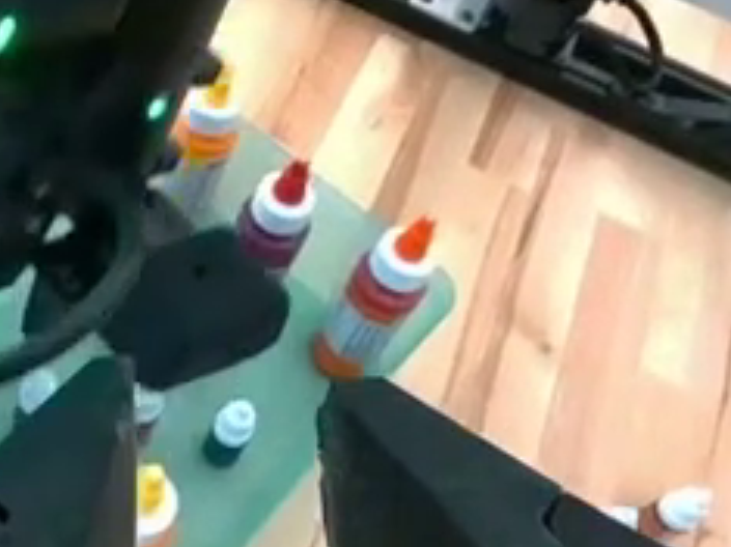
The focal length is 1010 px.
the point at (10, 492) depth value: 7.0 centimetres
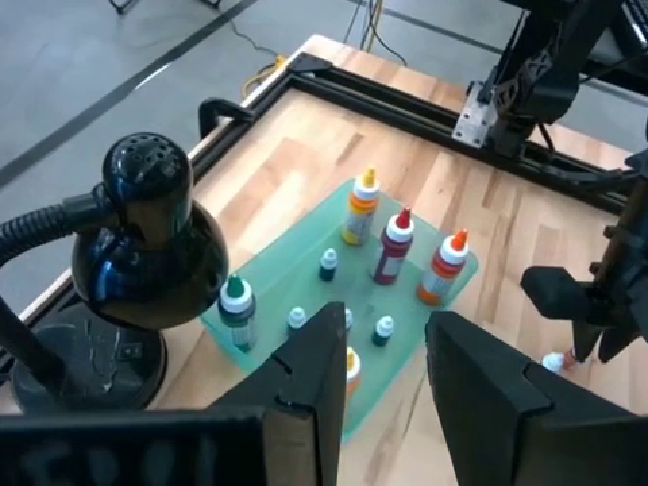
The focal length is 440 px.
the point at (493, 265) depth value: 55.7 centimetres
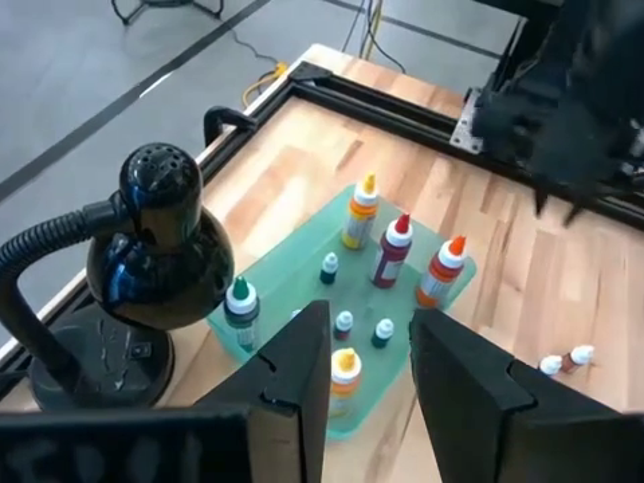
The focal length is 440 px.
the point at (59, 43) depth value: 218.2 centimetres
